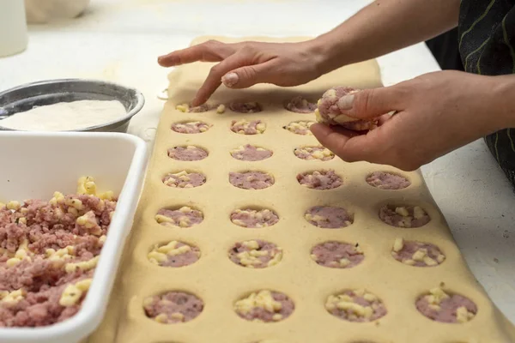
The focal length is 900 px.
* **depth reading for the ball of ground meat:** 74.3 centimetres
* **depth reading for the ground meat mixture at (446, 307):** 64.0 centimetres
* **depth reading for pixel (59, 215):** 69.5 centimetres
* **depth reading for pixel (167, 262):** 67.6 centimetres
* **depth reading for pixel (342, 135):** 75.0 centimetres
